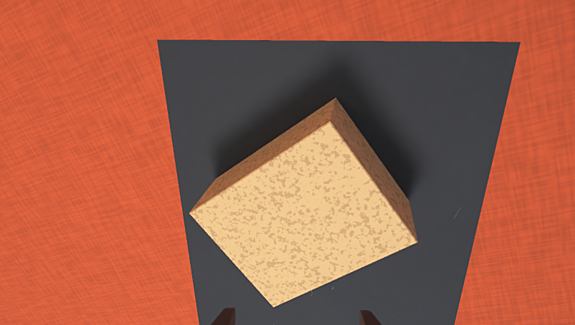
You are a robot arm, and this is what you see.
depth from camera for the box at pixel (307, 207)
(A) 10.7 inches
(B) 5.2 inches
A
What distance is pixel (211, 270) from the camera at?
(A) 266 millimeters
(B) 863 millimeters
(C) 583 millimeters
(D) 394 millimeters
D
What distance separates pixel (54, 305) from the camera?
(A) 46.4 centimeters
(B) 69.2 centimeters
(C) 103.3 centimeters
A
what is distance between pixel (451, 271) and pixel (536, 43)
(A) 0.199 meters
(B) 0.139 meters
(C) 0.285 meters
A
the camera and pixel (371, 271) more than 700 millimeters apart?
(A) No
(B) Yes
A
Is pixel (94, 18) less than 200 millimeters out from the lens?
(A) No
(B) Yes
A
